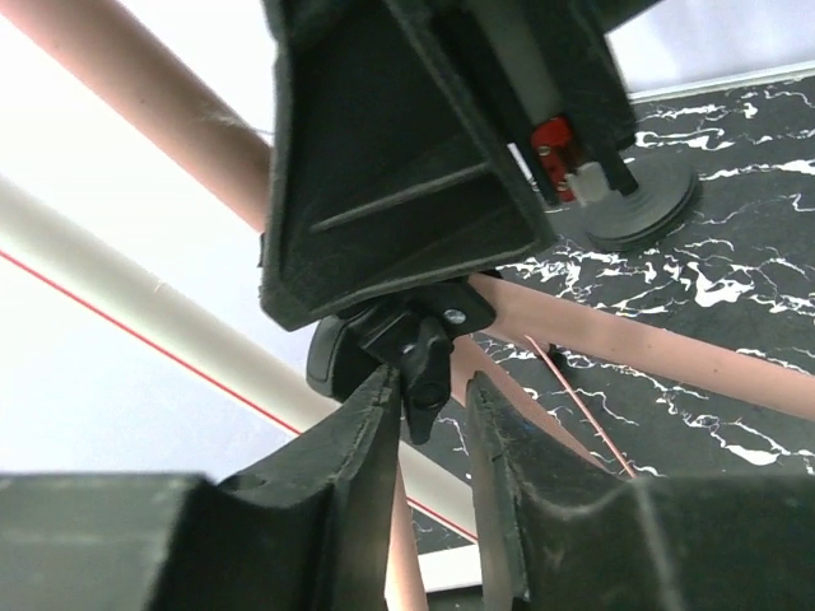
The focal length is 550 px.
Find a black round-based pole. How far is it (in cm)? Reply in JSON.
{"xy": [628, 219], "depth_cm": 49.2}
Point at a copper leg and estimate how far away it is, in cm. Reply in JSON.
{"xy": [606, 336], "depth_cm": 15.4}
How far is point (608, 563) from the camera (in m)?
0.04
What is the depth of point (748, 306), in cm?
38.0
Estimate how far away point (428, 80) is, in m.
0.10
